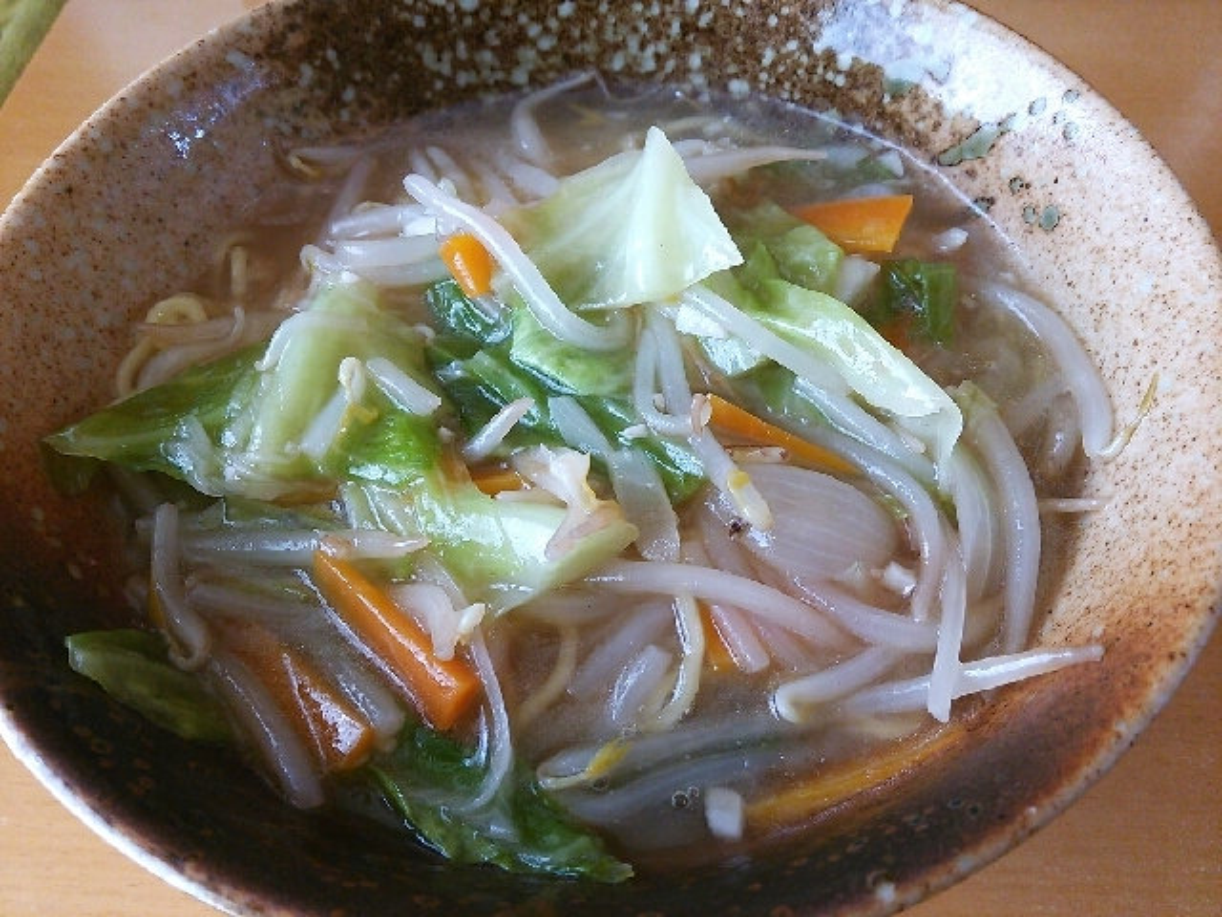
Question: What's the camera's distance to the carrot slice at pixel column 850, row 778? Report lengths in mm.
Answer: 232

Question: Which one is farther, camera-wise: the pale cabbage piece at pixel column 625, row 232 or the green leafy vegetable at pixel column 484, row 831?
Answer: pale cabbage piece

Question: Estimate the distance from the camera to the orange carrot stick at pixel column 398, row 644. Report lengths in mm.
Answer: 238

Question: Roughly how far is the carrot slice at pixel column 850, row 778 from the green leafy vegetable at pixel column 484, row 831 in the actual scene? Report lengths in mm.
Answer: 56

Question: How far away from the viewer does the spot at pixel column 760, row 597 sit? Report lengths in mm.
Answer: 242

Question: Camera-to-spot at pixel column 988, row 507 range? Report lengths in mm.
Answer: 250

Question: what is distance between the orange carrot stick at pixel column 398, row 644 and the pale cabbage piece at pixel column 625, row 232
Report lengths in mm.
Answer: 82

